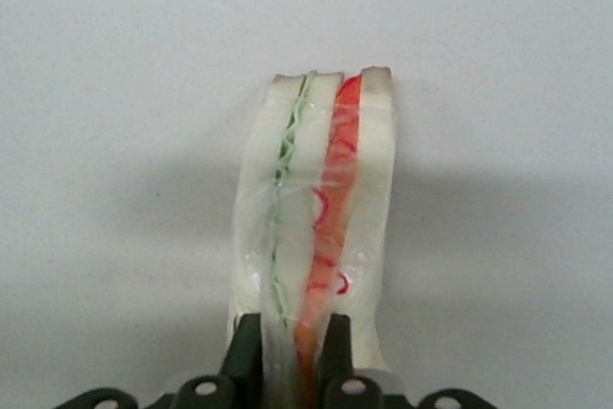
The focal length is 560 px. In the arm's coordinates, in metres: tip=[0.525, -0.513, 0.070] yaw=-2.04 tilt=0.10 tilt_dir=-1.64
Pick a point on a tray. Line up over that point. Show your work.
Tray: at (62, 28)
Where the gripper would land: (297, 344)
Gap right in the picture ≈ -0.083 m
Gap up in the picture ≈ 0.098 m
Picture right, in the arm's axes = (cos(yaw), sin(yaw)) = (cos(-2.04), sin(-2.04)) = (-0.452, -0.892)
Picture up, in the arm's axes = (-sin(yaw), cos(yaw)) = (0.892, -0.452)
Move = gap right × picture right + gap up × picture up = -0.083 × (-0.452, -0.892) + 0.098 × (0.892, -0.452) = (0.125, 0.030) m
Target = tip + move = (0.525, -0.513) + (0.125, 0.030) = (0.650, -0.483) m
Distance to move = √(0.125² + 0.030²) = 0.129 m
Already lined up (within 0.02 m)? 0.129 ≥ 0.02, so no
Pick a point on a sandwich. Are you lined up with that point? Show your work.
Sandwich: at (314, 203)
Where the gripper would land: (297, 344)
Gap right in the picture ≈ 0.006 m
Gap up in the picture ≈ 0.041 m
Picture right, in the arm's axes = (cos(yaw), sin(yaw)) = (cos(-2.04), sin(-2.04)) = (-0.452, -0.892)
Picture up, in the arm's axes = (-sin(yaw), cos(yaw)) = (0.892, -0.452)
Move = gap right × picture right + gap up × picture up = 0.006 × (-0.452, -0.892) + 0.041 × (0.892, -0.452) = (0.034, -0.024) m
Target = tip + move = (0.525, -0.513) + (0.034, -0.024) = (0.559, -0.537) m
Distance to move = √(0.034² + (-0.024)²) = 0.042 m
Lined up (within 0.02 m)? 0.042 ≥ 0.02, so no
